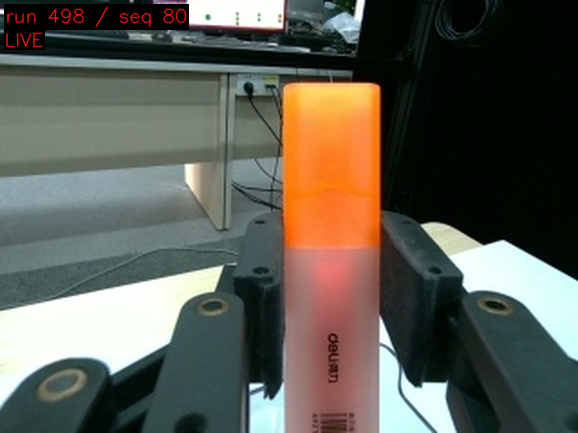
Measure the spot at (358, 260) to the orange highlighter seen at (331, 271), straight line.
0.6 centimetres.
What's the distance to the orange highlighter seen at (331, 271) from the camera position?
8.3 centimetres.
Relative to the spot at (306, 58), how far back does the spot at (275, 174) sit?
112.1 centimetres.
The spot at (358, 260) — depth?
8.4 centimetres.
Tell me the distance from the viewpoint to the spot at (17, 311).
33.6 centimetres.
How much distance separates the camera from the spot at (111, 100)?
136.3 centimetres.
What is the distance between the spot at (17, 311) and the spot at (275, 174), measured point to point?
191.3 centimetres.
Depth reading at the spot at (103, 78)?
132.1 centimetres.
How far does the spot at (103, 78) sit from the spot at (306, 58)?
70.6 centimetres.
